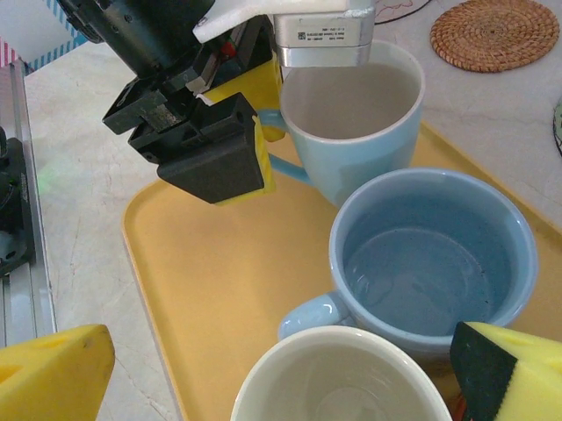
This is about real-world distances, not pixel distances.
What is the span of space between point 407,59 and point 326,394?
20.4cm

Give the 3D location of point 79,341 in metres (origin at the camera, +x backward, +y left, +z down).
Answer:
(-0.078, 0.045, 0.030)

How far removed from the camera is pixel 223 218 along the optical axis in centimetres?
30.2

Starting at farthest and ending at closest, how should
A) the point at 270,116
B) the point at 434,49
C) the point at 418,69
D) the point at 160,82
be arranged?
the point at 434,49, the point at 270,116, the point at 418,69, the point at 160,82

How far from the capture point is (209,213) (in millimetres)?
309

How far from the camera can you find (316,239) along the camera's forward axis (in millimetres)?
271

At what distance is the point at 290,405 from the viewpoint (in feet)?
0.59

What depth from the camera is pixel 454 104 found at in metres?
0.30

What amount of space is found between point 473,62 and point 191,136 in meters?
0.28

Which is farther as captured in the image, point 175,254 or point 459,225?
point 175,254

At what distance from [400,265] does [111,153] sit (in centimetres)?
32.6

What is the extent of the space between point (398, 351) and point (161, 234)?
0.24m

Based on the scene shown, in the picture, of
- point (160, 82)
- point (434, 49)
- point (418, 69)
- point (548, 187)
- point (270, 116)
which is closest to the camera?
point (160, 82)

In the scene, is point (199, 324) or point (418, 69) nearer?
point (418, 69)

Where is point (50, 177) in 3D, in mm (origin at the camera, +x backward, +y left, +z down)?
(-394, 261, -39)

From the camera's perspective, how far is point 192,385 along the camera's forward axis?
0.786ft

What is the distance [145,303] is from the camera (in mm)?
268

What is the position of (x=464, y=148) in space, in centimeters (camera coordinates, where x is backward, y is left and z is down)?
(-28.0, -15.3, -5.2)

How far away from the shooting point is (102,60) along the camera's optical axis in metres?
0.49

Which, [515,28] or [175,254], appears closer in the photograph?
[175,254]

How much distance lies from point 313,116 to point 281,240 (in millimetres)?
100

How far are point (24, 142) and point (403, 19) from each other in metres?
0.48

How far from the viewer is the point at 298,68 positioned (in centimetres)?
21.6
